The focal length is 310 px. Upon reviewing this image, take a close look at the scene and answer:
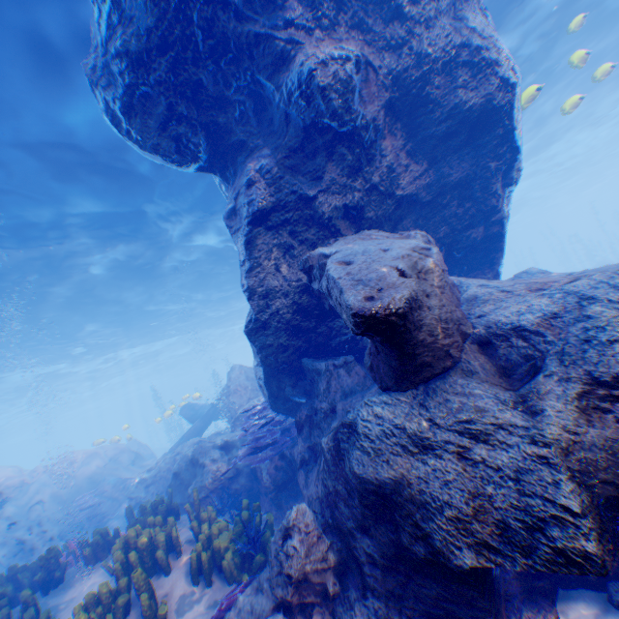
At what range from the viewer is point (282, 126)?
18.5 feet

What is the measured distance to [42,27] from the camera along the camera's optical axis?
6.82 meters

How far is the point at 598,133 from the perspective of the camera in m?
29.0

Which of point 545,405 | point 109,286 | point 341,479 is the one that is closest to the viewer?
point 545,405

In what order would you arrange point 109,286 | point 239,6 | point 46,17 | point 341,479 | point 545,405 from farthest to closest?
point 109,286, point 46,17, point 239,6, point 341,479, point 545,405

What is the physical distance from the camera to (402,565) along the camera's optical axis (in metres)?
2.94

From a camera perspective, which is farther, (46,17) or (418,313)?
(46,17)

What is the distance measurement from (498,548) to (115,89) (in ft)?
24.3

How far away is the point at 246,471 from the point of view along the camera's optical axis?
26.9 feet

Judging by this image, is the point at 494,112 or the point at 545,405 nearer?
the point at 545,405

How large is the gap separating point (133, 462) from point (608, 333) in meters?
21.4

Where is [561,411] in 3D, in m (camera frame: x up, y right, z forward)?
(-0.80, 1.98, 2.44)

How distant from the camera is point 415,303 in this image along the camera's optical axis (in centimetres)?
293

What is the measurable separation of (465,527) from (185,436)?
54.2 ft

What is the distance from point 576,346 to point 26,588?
28.2 ft

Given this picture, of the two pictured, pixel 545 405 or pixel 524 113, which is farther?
pixel 524 113

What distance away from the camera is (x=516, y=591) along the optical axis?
331cm

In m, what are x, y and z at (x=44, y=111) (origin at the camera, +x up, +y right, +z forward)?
(5.38, -7.19, 8.41)

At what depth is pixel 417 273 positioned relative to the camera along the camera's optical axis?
3.68 meters

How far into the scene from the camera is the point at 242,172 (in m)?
6.00

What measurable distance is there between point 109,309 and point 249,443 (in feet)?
64.8

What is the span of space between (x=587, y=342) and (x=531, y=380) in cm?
56

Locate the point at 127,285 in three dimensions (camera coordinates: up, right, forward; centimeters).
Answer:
(152, -1168, 1983)
